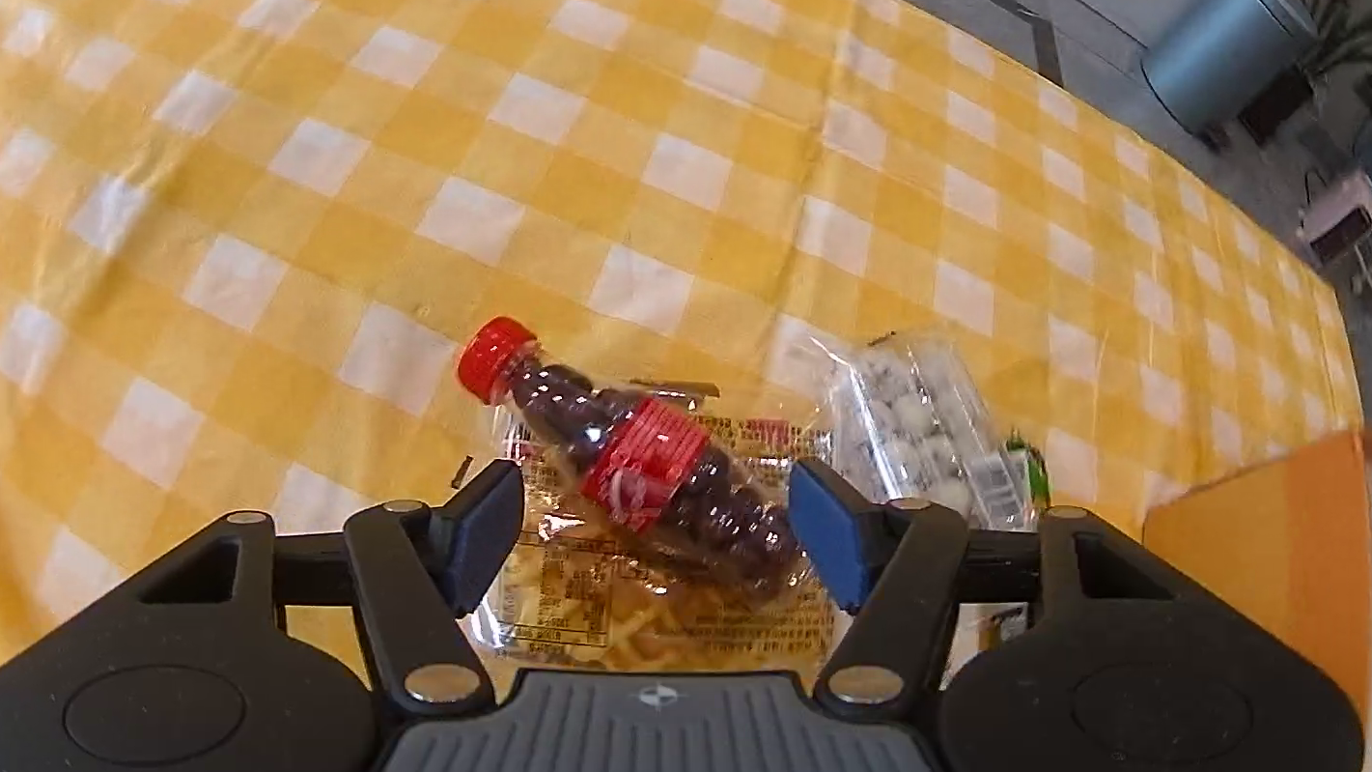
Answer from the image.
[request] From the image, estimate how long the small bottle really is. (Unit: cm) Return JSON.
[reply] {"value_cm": 9.3}
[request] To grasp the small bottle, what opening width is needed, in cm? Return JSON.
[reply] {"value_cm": 2.7}
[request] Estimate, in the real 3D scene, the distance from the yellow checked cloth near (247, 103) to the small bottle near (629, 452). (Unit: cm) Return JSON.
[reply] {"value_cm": 18.7}
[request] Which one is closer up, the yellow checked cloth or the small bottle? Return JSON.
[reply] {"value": "small bottle"}
